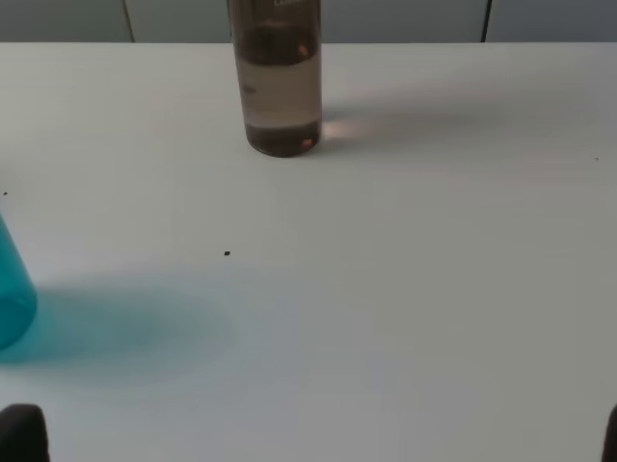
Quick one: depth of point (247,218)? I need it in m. 0.507
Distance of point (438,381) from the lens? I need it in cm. 41.3
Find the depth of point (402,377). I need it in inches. 16.3
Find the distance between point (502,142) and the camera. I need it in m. 0.565
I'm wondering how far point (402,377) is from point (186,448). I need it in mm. 128
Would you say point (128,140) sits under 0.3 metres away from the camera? No
